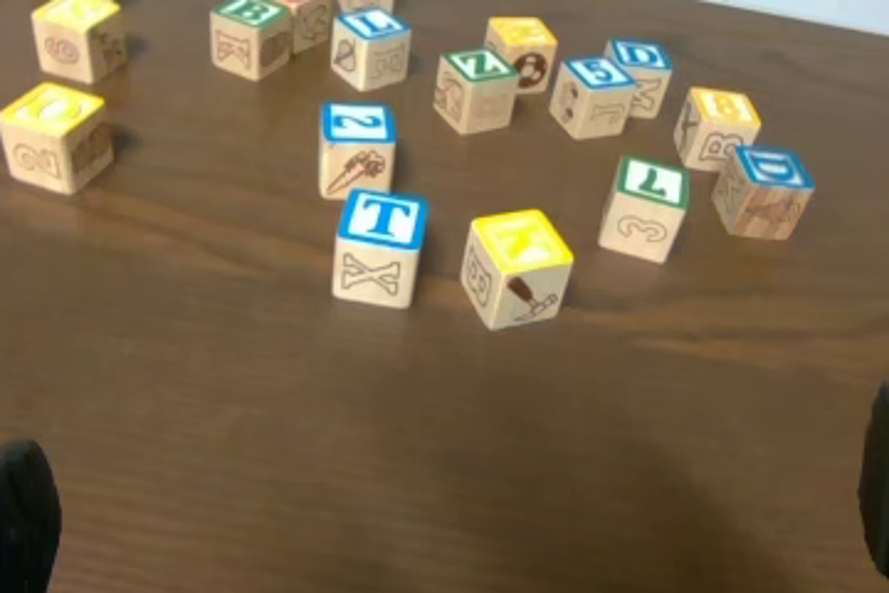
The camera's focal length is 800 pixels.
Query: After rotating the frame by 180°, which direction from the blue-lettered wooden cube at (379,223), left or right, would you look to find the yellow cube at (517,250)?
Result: left
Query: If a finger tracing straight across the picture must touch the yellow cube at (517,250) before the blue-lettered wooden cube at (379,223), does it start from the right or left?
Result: right
